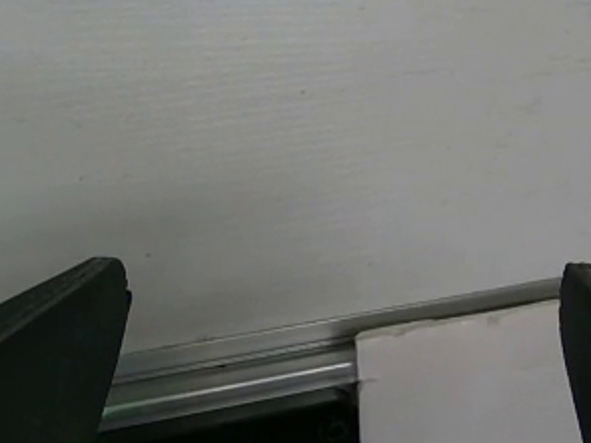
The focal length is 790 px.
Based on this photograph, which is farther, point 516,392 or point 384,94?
point 516,392

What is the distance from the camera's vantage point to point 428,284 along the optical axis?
0.312 m

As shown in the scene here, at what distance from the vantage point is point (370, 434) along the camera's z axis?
1.068 feet

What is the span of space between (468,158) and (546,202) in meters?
0.042

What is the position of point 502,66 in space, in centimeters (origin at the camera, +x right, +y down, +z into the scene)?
(7.8, -5.8, 28.8)

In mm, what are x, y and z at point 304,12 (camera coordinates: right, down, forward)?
(3, -71, 265)

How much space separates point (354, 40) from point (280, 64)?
0.028 metres

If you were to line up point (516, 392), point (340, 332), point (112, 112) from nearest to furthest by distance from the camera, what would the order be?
1. point (112, 112)
2. point (340, 332)
3. point (516, 392)

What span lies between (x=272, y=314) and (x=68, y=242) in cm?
7.9

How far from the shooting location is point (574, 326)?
13.6cm

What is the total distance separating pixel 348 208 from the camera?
0.293 m

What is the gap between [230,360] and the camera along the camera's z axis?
0.304 meters

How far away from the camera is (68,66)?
10.04 inches

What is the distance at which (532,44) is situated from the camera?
287mm

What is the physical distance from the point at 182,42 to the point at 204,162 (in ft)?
0.136

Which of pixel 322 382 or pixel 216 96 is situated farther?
pixel 322 382

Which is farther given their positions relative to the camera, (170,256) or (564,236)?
(564,236)

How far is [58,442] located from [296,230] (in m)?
0.173

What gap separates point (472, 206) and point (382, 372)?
76 mm

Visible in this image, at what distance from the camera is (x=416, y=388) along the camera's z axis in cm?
32.3

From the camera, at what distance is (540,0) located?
282 mm

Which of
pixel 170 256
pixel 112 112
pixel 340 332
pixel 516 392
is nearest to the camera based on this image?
pixel 112 112

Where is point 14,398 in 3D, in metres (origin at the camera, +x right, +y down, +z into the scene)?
(-0.038, 0.024, 0.110)
